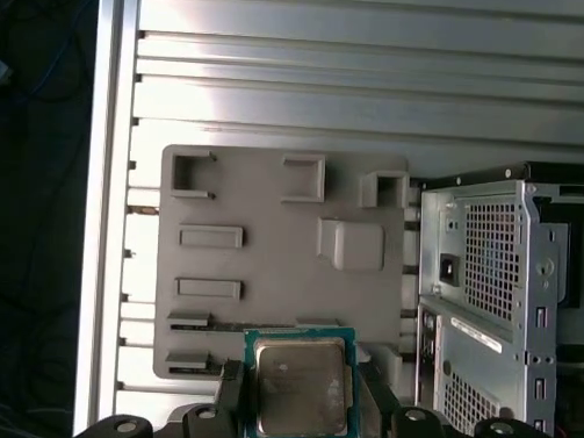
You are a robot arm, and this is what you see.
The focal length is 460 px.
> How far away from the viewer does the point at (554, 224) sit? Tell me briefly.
The distance between the lens and the point at (554, 224) is 25.3 centimeters.
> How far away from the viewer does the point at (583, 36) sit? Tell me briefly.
The distance between the lens and the point at (583, 36) is 43.0 centimeters.
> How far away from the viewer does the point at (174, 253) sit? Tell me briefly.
The distance between the lens and the point at (174, 253) is 40.1 centimeters.
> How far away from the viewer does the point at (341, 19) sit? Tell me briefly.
The distance between the lens and the point at (341, 19) is 41.6 centimeters.
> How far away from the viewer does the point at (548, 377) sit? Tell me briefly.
The distance between the lens and the point at (548, 377) is 25.2 centimeters.
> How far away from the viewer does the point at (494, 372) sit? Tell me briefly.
The distance between the lens and the point at (494, 372) is 28.3 centimeters.
